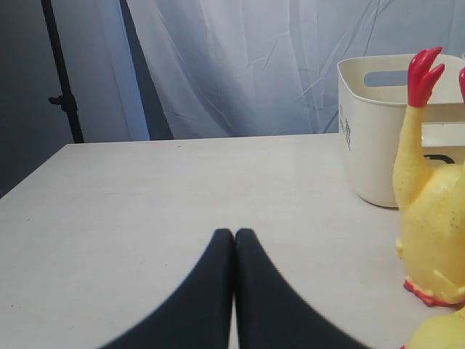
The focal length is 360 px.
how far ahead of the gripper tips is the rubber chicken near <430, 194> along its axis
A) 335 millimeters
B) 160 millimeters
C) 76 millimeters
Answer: B
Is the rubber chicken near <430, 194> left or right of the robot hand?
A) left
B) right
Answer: B
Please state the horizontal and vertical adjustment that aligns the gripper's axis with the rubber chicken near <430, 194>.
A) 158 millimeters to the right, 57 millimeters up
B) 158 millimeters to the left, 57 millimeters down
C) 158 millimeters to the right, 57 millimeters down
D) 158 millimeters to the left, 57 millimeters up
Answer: C
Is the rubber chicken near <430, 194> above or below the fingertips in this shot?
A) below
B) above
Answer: B
